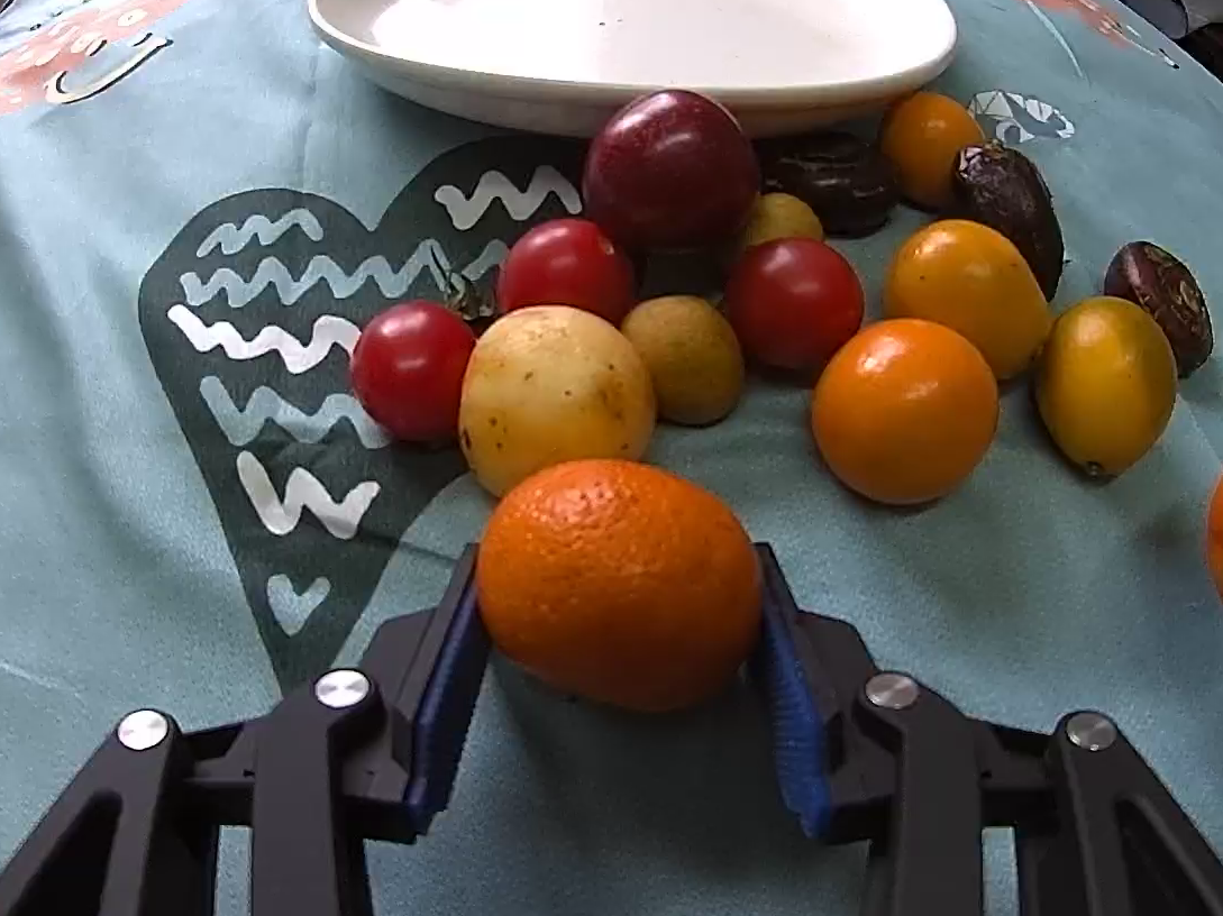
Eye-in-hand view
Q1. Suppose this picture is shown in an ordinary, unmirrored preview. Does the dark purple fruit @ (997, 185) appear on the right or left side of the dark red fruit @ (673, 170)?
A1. right

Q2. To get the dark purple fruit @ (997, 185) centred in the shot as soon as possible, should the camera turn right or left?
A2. right

